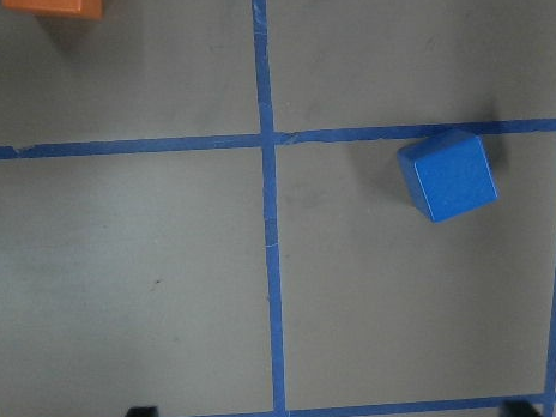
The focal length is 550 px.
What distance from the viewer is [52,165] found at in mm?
423

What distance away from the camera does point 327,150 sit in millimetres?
426

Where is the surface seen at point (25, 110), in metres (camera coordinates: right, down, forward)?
(-0.186, -0.072, 0.413)

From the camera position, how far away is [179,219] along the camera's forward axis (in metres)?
0.44

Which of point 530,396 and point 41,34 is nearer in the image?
point 41,34

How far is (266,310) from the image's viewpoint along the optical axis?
456mm

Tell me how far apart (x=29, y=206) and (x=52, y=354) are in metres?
0.12

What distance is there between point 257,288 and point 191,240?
0.07 metres

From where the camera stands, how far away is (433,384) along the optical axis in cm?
47.6

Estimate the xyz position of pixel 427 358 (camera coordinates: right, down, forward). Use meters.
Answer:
(0.127, 0.129, 0.470)

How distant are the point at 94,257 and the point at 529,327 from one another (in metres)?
0.36

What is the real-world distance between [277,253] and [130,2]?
216 mm

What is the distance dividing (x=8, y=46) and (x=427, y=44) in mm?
304

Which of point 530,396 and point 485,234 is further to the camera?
point 530,396

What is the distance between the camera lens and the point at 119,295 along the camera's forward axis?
1.472 ft

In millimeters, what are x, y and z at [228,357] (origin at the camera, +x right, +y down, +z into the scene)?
(-42, 125, 465)

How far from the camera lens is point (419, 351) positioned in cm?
46.8

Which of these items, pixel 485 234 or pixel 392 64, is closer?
pixel 392 64

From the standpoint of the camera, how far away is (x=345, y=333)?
46.2 centimetres

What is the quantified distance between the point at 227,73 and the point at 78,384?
0.933ft

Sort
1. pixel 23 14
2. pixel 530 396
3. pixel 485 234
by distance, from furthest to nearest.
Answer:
pixel 530 396, pixel 485 234, pixel 23 14

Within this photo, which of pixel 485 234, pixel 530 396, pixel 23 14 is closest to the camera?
pixel 23 14

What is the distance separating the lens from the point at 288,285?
0.45m
